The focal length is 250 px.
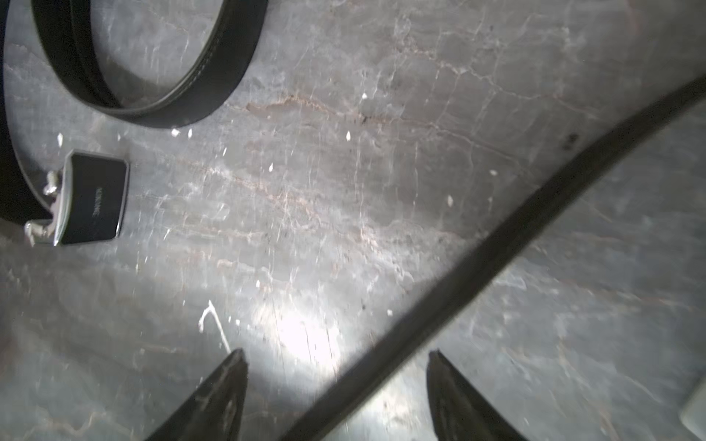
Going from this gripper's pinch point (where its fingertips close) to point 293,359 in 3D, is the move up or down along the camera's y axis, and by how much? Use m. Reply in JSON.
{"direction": "down", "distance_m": 0.041}

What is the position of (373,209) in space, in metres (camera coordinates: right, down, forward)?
(0.020, -0.007, 0.156)

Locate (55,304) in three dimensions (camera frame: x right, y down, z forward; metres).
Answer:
(-0.267, 0.073, 0.230)

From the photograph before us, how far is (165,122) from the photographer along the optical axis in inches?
6.78

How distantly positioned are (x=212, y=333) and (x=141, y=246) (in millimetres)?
89

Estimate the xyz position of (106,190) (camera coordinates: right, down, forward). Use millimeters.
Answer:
(-175, -21, 184)

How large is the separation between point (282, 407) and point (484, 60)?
24.7cm

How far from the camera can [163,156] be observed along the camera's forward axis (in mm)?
191

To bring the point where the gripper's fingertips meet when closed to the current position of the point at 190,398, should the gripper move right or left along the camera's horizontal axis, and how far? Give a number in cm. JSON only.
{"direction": "left", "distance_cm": 3.8}

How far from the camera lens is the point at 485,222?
5.58 inches

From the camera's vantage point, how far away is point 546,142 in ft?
0.43

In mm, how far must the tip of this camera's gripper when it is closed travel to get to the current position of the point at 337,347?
78

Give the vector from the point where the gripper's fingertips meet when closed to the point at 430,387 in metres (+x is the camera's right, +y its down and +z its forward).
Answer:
(0.033, 0.008, -0.001)

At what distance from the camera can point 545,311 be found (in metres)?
0.14

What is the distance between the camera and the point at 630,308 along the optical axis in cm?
12.9

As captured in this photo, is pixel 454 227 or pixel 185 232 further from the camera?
pixel 185 232

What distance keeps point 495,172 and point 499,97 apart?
3.8 cm

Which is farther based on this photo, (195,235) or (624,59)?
(195,235)

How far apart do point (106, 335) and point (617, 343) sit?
1.197 feet

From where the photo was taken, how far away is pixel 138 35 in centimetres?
18.9

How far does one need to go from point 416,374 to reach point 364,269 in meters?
0.07

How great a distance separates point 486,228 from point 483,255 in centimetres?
1.5

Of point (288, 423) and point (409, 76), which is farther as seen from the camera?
point (288, 423)

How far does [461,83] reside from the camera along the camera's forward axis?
0.14 metres

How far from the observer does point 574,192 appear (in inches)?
5.15
